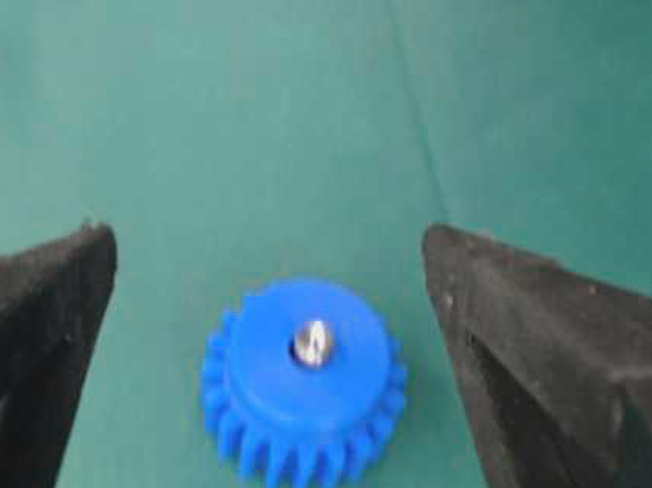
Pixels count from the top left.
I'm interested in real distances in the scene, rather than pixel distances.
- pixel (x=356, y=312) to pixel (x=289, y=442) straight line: 4.4 cm
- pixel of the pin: (x=312, y=342)
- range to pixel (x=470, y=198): 39.3 cm
